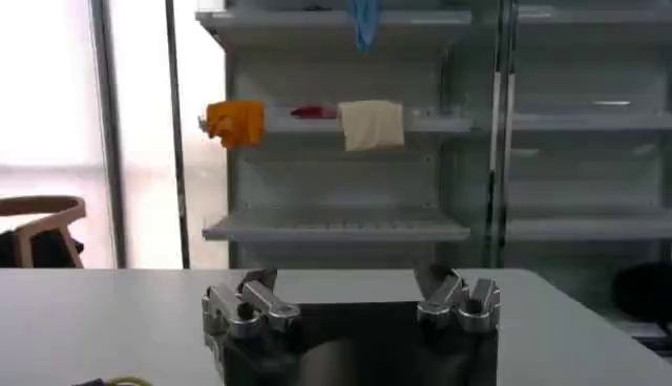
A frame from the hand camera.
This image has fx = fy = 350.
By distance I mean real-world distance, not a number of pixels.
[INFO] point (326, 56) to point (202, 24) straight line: 0.50 m.
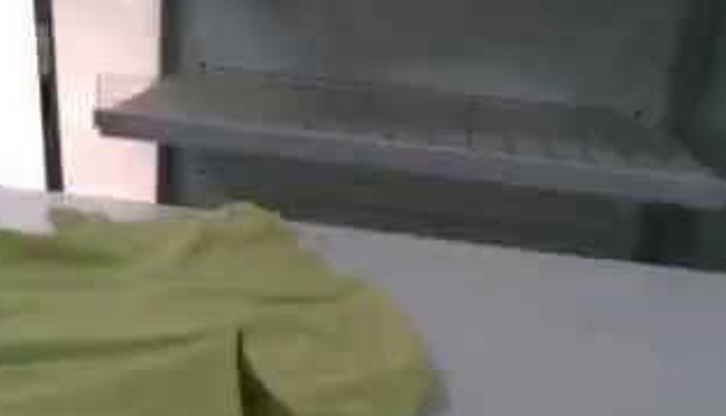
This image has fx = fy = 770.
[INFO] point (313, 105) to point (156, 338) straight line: 0.91 m.
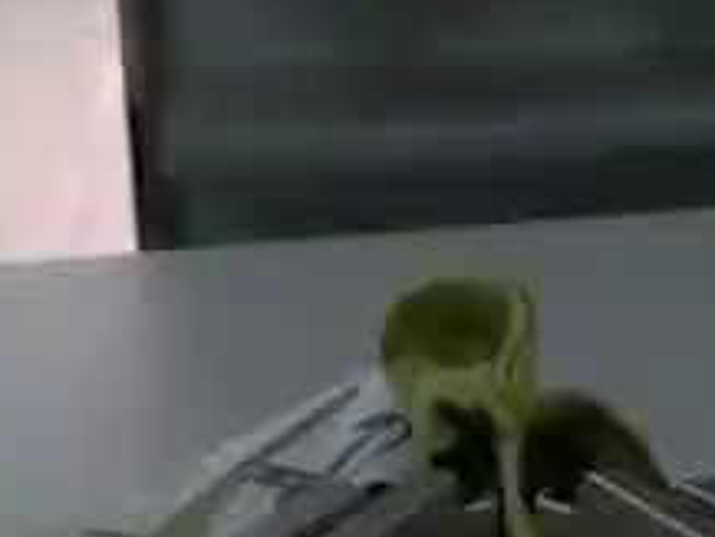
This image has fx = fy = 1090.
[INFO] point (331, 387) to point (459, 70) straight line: 1.06 m.
